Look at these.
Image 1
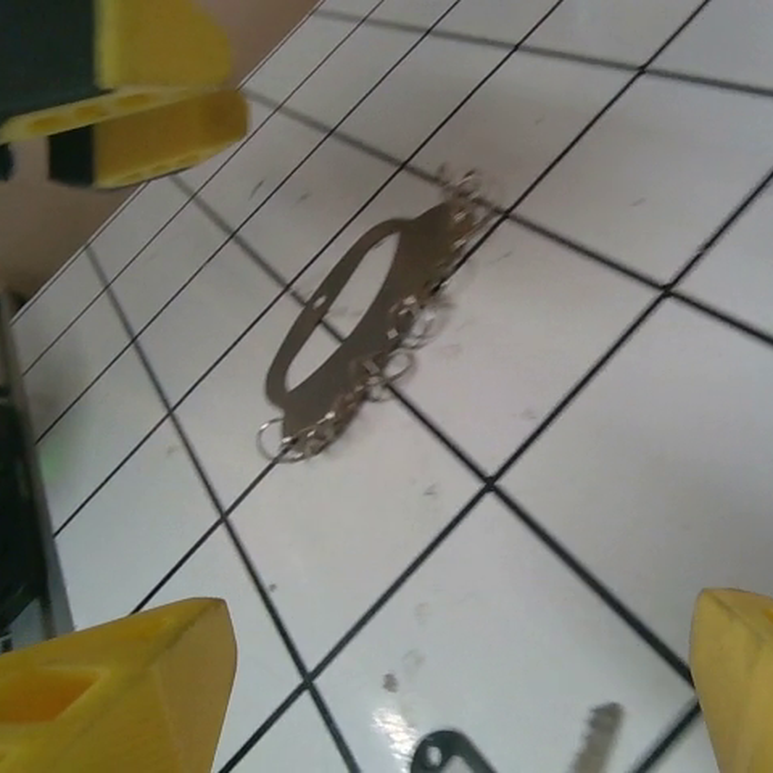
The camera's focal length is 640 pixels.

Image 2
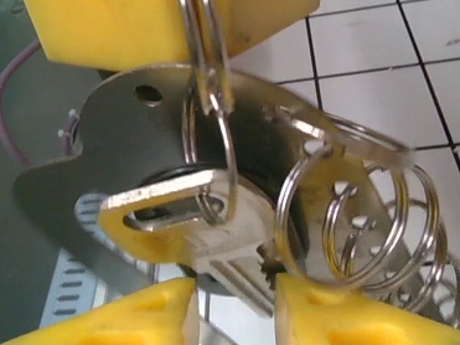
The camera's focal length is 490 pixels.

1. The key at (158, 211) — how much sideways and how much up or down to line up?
Jog 1.2 centimetres to the left and 2.7 centimetres up.
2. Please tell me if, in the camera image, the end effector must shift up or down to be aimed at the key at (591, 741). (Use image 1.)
Go down to aim at the key at (591, 741).
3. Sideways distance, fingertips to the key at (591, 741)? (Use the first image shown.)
Something like 3.9 centimetres to the right.
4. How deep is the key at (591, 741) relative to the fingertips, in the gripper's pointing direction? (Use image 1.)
4.9 centimetres ahead.
